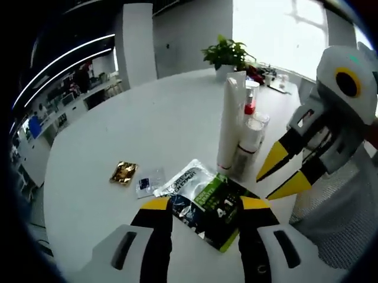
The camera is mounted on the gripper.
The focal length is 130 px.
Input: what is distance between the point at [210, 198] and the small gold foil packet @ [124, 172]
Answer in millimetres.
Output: About 200 millimetres
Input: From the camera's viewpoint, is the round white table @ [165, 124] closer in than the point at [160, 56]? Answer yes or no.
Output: Yes
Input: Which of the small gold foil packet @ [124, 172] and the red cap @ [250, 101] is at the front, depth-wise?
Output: The red cap
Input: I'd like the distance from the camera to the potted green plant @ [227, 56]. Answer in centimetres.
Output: About 68.3 centimetres
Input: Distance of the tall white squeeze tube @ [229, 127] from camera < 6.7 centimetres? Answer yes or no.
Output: No
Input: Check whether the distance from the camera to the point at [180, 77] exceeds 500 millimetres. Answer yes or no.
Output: Yes
